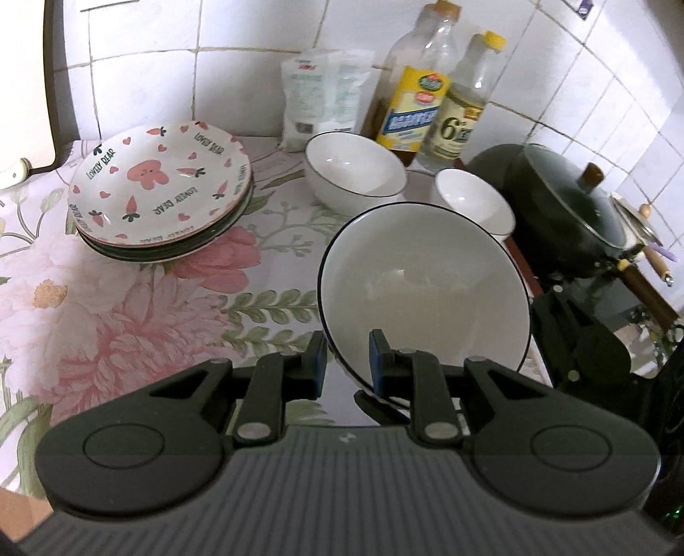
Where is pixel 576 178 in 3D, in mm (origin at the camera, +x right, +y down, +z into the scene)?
(388, -143, 417)

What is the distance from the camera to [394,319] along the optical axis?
177mm

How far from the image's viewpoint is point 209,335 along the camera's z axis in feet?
0.787

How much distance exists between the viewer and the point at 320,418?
0.226m

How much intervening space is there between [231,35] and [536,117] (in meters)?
0.546

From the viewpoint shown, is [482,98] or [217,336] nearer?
[217,336]

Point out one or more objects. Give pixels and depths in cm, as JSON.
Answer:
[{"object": "white packet", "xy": [324, 94], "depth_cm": 35.9}, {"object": "large white bowl", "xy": [423, 291], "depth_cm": 18.5}, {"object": "medium white bowl", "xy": [354, 170], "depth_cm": 37.6}, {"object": "table", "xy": [128, 299], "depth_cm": 23.3}, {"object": "smaller white bowl", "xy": [475, 200], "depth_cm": 40.4}, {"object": "dark lidded wok", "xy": [568, 205], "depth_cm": 36.4}]

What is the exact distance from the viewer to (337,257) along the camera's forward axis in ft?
0.518

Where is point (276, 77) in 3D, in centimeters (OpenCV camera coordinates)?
(-8.8, -24.3, 35.8)

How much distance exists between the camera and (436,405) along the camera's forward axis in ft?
0.224

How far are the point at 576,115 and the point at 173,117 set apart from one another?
29.56 inches

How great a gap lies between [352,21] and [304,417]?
16.92 inches

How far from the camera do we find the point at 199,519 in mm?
35

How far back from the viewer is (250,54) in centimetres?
32.1

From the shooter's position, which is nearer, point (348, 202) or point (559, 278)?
point (348, 202)

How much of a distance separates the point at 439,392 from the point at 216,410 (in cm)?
5.8

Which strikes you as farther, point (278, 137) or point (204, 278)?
point (278, 137)

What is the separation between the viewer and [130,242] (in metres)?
0.219
